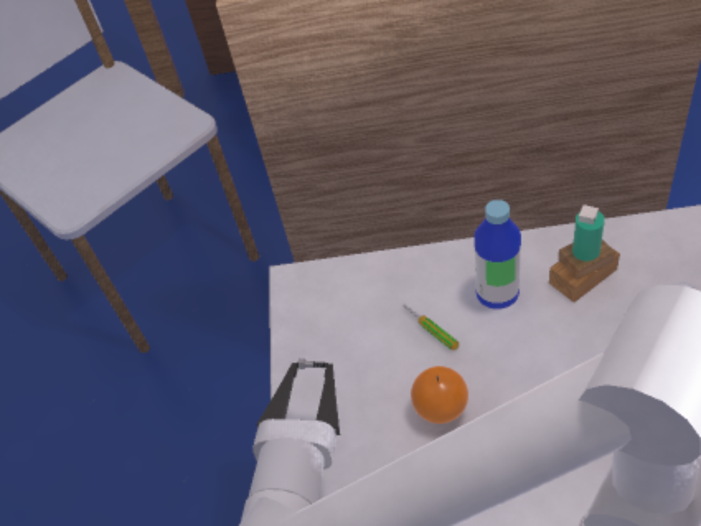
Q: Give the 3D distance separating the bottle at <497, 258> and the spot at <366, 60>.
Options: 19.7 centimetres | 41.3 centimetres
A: 41.3 centimetres
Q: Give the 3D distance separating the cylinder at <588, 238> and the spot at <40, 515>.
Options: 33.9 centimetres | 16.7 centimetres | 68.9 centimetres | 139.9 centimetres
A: 139.9 centimetres
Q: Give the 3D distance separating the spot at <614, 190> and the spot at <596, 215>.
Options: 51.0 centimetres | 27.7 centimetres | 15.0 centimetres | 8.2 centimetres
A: 51.0 centimetres
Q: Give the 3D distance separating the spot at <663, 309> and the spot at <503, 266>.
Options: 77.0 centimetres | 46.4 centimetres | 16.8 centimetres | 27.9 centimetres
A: 46.4 centimetres
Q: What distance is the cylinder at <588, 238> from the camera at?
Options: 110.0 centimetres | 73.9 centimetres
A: 110.0 centimetres
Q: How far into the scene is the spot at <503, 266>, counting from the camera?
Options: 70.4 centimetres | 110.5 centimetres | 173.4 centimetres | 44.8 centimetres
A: 110.5 centimetres
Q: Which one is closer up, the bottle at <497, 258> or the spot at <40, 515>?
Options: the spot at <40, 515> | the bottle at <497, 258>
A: the bottle at <497, 258>
